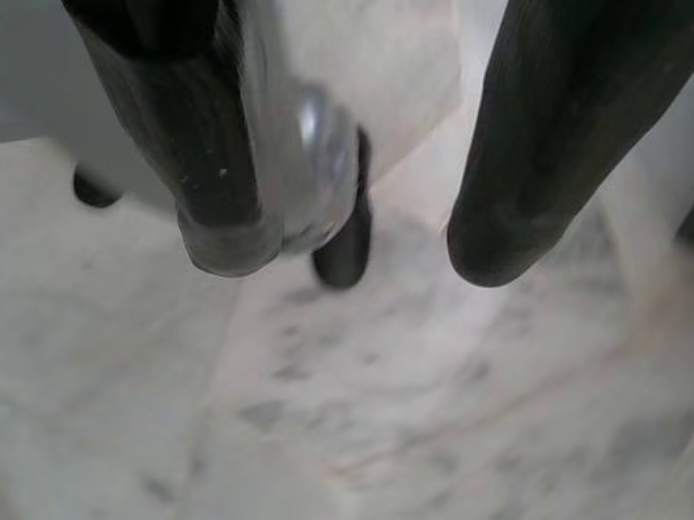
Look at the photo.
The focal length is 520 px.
How much further from the camera does pixel x=447, y=53 appear to be than pixel x=512, y=222? Tell me briefly. Answer: Roughly 535 millimeters farther from the camera.
Find the depth of pixel x=381, y=168. Tell me briefly. Answer: About 613 millimeters.
How far back from the lens is pixel x=561, y=355? Tell me briefly. Answer: Roughly 598 millimeters from the viewpoint.
How far back from the lens is pixel x=64, y=212? Tell me briefly. Answer: About 626 millimeters from the camera.
Please estimate how far pixel x=453, y=97 lies from pixel x=512, y=222. Tell me briefly. Answer: Around 572 millimeters, point to point.
Next, the distance between pixel x=447, y=53 and pixel x=64, y=212. Tell me briefly. Answer: roughly 505 millimeters
